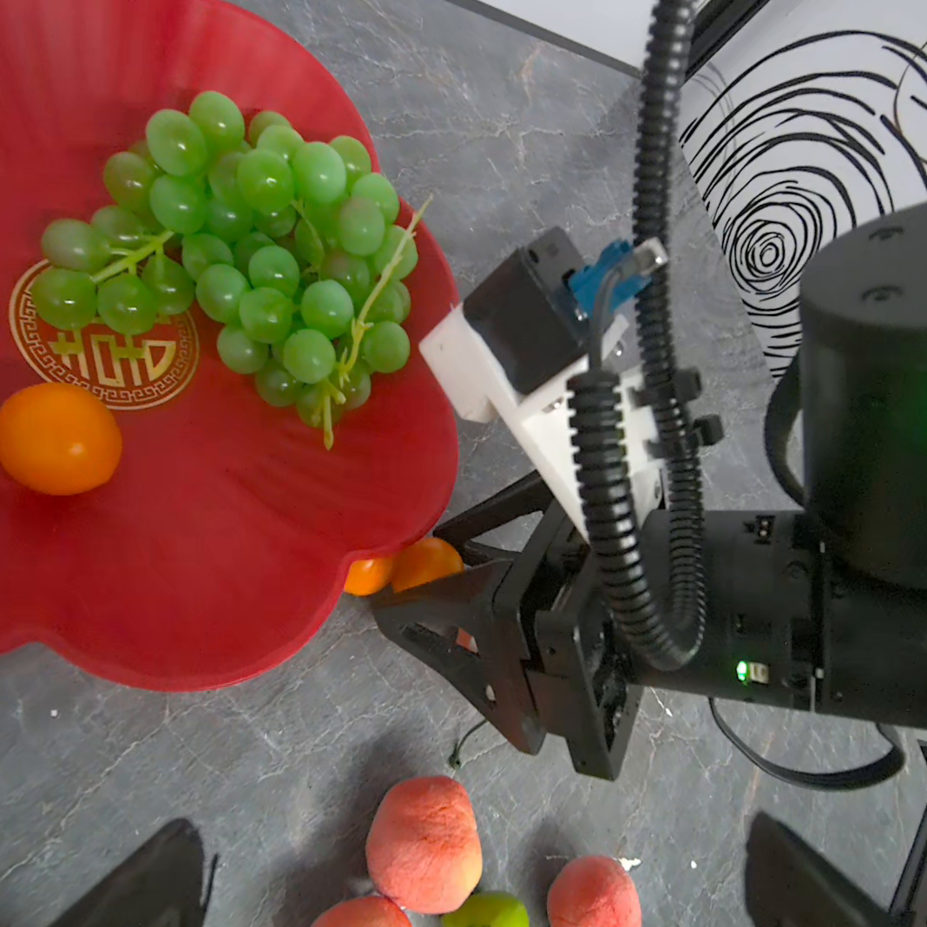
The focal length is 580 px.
Q1. distance left right from fingers to the ribbed black conduit at (601, 462)? I need it in meters. Tell me briefly.
A1. Measured left/right from the fingertips, the ribbed black conduit at (601, 462) sits 0.025 metres right.

Q2. Depth estimate for the ribbed black conduit at (601, 462), please. I need it in meters. Tell me briefly.
A2. In camera coordinates, the ribbed black conduit at (601, 462) has a depth of 0.112 metres.

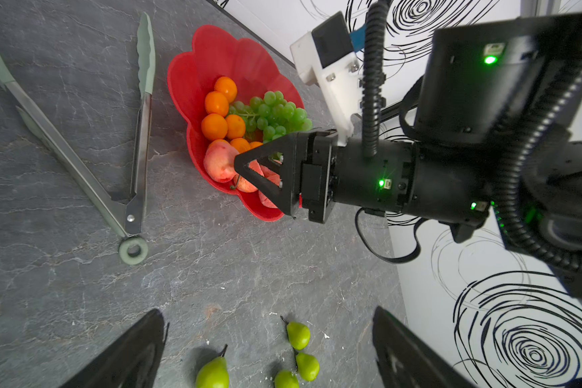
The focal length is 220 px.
Q3. distance left right from fingers to the peach at (221, 154)? I need it in meters. Tell me briefly.
A3. Measured left/right from the fingertips, the peach at (221, 154) sits 0.048 metres left.

Q4. Depth estimate for the peach at (221, 154), please. I need it in meters. Tell me briefly.
A4. In camera coordinates, the peach at (221, 154) has a depth of 0.240 metres.

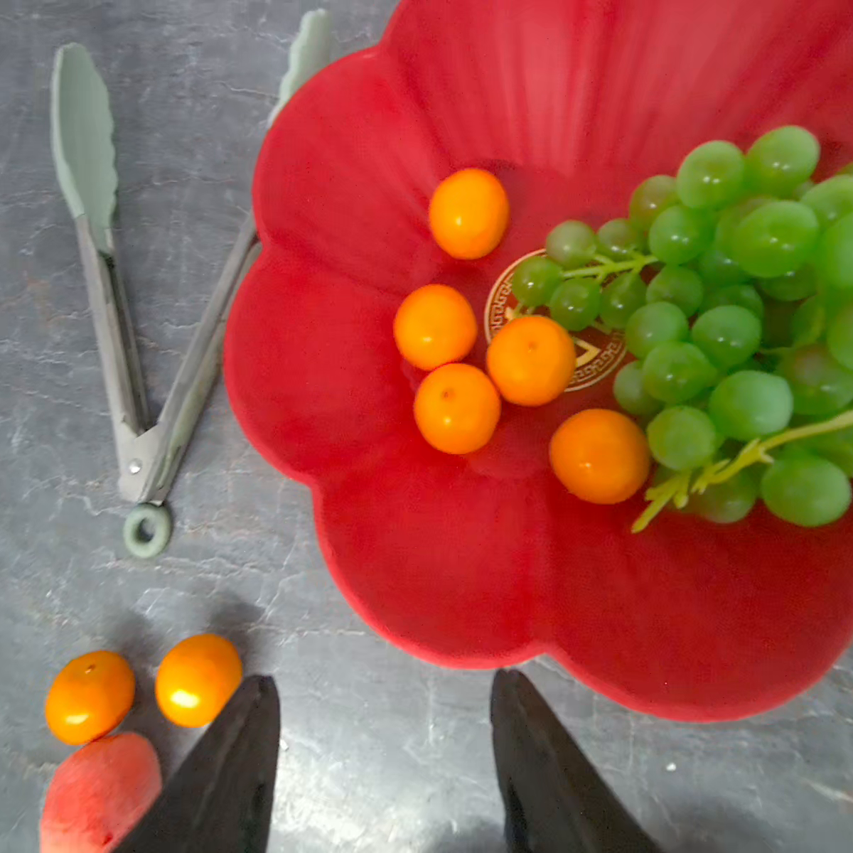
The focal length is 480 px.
Q5. distance left right from fingers to the held-between tangerine at (598, 446)? I need it in meters. Tell me briefly.
A5. Measured left/right from the fingertips, the held-between tangerine at (598, 446) sits 0.076 metres right.

Q6. Depth estimate for the fruit bowl at (698, 617), please. I need it in meters. Tell me briefly.
A6. In camera coordinates, the fruit bowl at (698, 617) has a depth of 0.149 metres.

